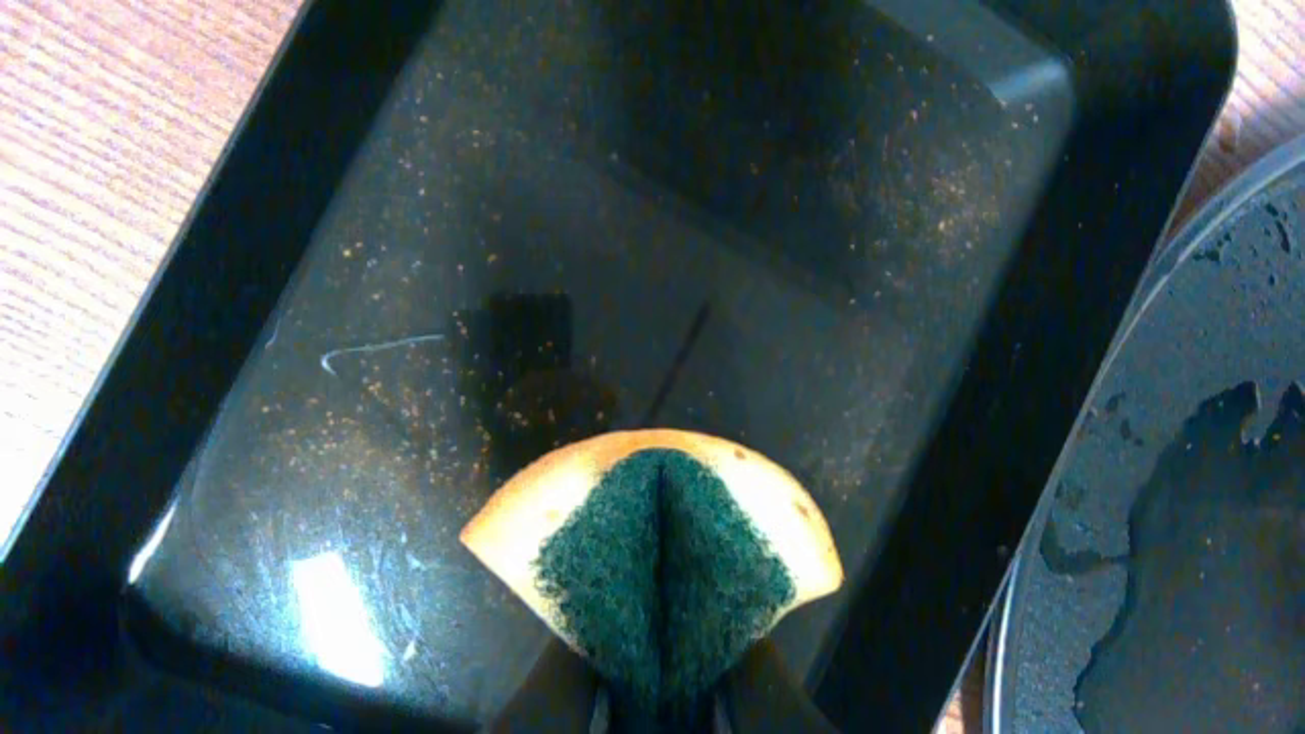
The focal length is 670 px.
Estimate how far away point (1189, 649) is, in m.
0.218
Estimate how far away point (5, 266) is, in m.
0.142
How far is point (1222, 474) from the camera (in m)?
0.218
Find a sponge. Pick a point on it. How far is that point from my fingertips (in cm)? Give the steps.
Where the fingertips would meet: pixel (652, 603), depth ≈ 9.5 cm
Sponge: pixel (655, 539), depth ≈ 7.9 cm
Forward = object depth − fingertip depth = 7.9 − 9.5 = -1.6 cm
Right of the fingertips ≈ 0.0 cm
Down from the fingertips ≈ -1.3 cm
Distance = √(forward² + right² + down²) = √((-1.6)² + 0.0² + (-1.3)²) = 2.1 cm
